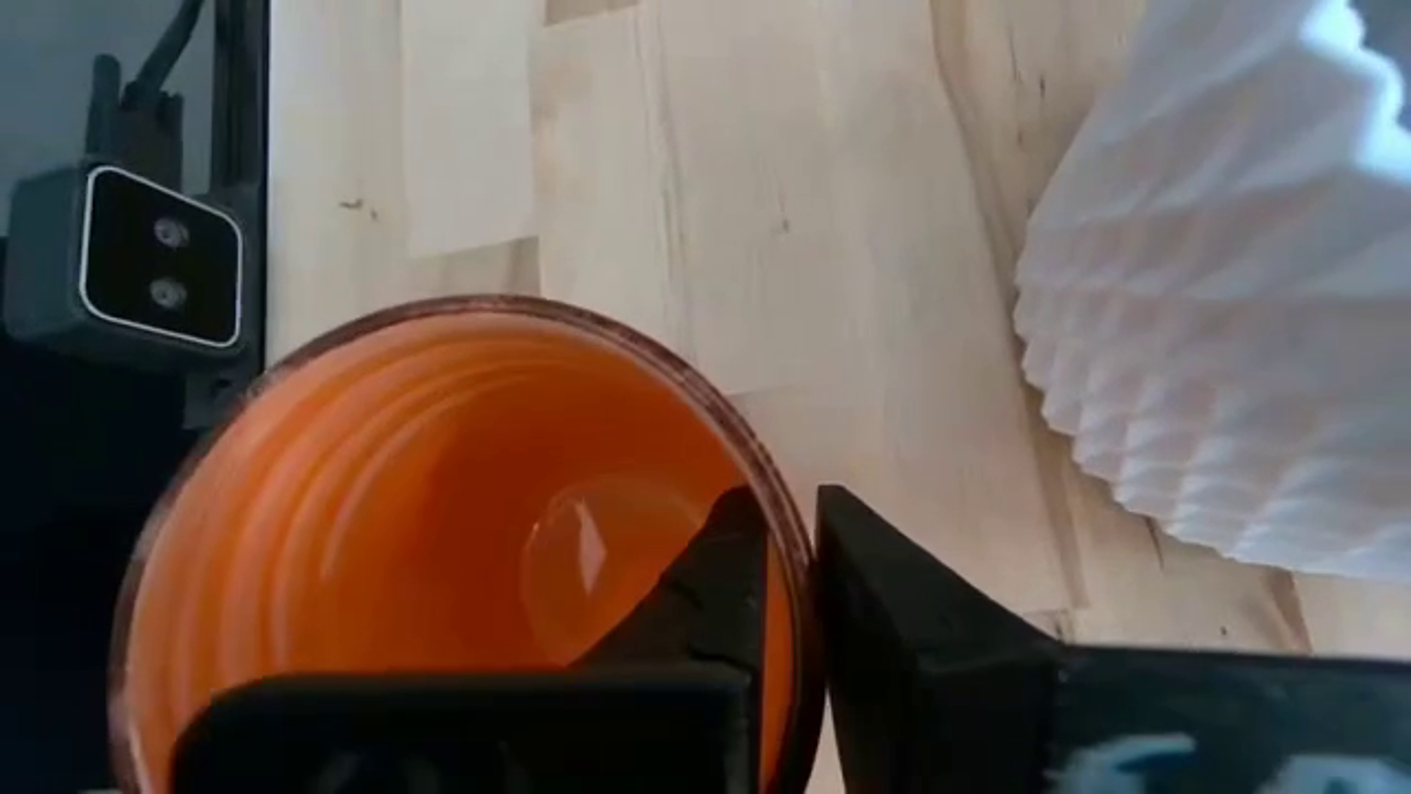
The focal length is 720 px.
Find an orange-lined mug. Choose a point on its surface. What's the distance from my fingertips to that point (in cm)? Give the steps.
Where the fingertips would meet: at (789, 520), depth ≈ 10.9 cm
Orange-lined mug: at (437, 506), depth ≈ 13.0 cm
Ahead = object depth - fingertip depth = 13.0 - 10.9 = 2.1 cm
Right of the fingertips ≈ -6.2 cm
Down from the fingertips ≈ 0.1 cm
Total distance = √(ahead² + right² + down²) = √(2.1² + (-6.2)² + 0.1²) = 6.5 cm
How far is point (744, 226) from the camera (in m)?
0.20
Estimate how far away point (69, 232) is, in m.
0.18
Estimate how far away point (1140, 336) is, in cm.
11.1
